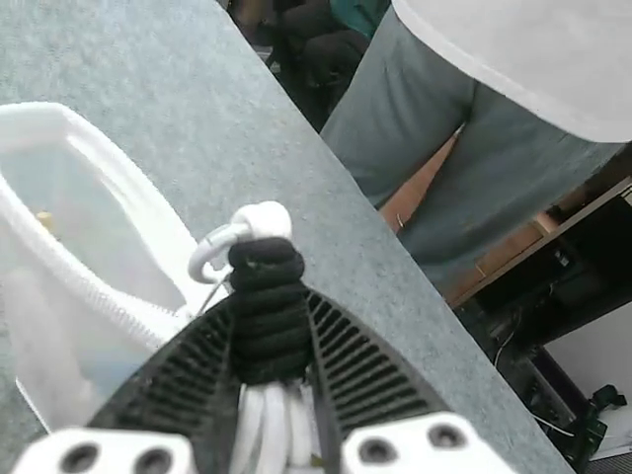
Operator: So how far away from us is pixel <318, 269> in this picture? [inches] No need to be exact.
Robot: I'd estimate 18 inches.
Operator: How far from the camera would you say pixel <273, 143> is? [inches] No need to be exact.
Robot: Looks like 22 inches.
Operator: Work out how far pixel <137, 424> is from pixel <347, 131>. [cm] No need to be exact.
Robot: My estimate is 68 centimetres.
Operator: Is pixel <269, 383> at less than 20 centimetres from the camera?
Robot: Yes
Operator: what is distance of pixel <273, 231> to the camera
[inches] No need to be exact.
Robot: Roughly 5 inches from the viewpoint.
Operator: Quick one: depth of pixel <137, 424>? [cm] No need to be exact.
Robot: Close to 8 centimetres.
